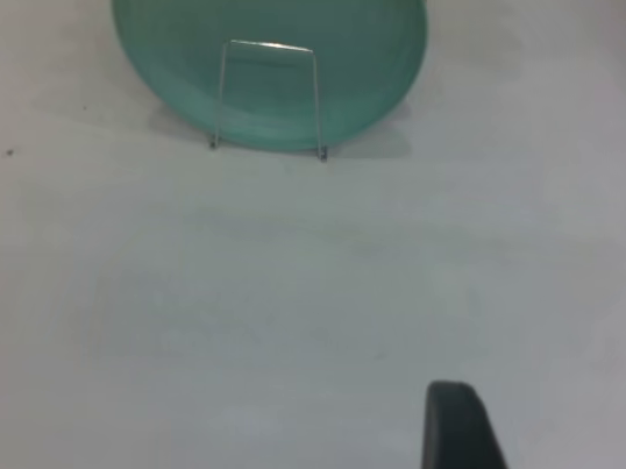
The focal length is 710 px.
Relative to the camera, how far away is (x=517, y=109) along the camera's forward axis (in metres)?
0.586

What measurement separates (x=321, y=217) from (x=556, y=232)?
0.562 feet

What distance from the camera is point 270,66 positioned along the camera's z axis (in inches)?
21.35

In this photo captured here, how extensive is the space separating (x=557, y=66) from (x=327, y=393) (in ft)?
1.170

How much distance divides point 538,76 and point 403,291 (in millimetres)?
244

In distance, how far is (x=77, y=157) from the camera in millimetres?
529

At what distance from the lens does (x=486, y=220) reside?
52.6cm

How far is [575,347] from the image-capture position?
47.7 cm

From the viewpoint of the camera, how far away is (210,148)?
0.543 m

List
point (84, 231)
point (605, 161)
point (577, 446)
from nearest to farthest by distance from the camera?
point (577, 446) → point (84, 231) → point (605, 161)

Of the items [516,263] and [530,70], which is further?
[530,70]

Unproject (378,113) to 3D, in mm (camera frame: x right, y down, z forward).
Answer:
(49, -90, 531)

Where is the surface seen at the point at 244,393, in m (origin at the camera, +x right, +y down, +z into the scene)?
(-0.043, 0.100, 0.441)

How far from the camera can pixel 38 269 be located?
1.564ft

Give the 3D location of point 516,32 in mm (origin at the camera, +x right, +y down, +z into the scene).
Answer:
(177, -177, 635)

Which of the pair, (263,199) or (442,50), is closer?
(263,199)

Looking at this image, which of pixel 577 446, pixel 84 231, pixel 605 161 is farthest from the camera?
pixel 605 161

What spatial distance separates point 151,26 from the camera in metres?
0.526

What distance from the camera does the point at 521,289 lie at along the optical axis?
49.7 cm

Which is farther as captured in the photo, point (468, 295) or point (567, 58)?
point (567, 58)

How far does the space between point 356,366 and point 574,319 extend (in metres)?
0.154

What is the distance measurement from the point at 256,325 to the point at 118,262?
107 mm

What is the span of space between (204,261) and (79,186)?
0.366 ft
